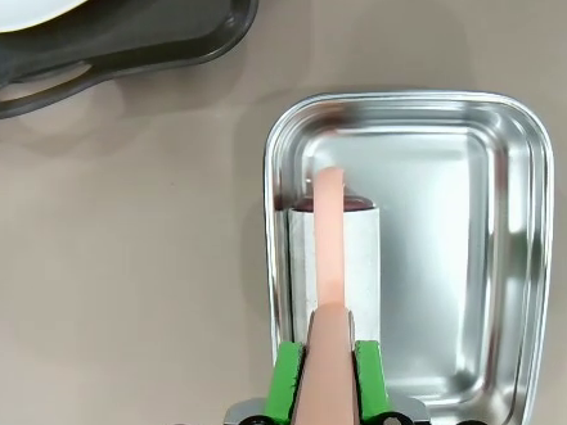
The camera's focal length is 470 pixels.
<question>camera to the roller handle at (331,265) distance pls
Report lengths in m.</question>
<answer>0.174</answer>
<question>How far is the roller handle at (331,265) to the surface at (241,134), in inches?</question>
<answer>4.3</answer>
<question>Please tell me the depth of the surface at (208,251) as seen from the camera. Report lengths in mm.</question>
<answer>264</answer>
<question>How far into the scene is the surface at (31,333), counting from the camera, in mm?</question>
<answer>289</answer>
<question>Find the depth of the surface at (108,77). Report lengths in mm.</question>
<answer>233</answer>
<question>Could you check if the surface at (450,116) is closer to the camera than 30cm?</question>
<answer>yes</answer>
